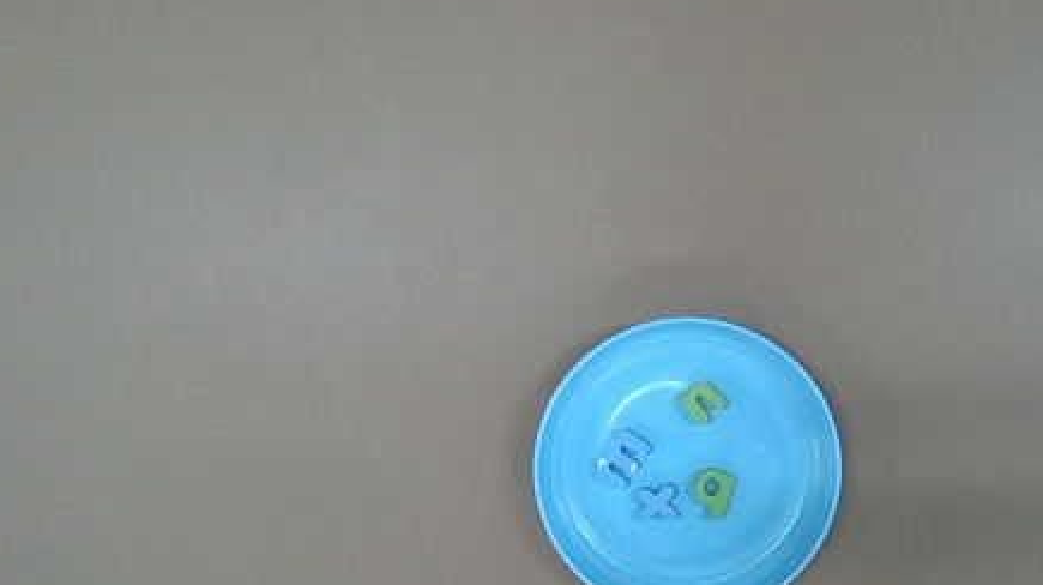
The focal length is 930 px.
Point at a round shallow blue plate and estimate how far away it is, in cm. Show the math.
Position in the image: (691, 451)
Edges: (535, 469), (842, 469)
Span in the image = 842 − 535 = 307 px
Actual span ≈ 19.9 cm
Distance from the camera = focal length × actual span ÷ span in the image = 930 × 19.9 ÷ 307 = 60.3 cm
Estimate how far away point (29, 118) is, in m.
0.627
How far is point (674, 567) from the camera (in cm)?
62.7
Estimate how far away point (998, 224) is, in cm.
61.2
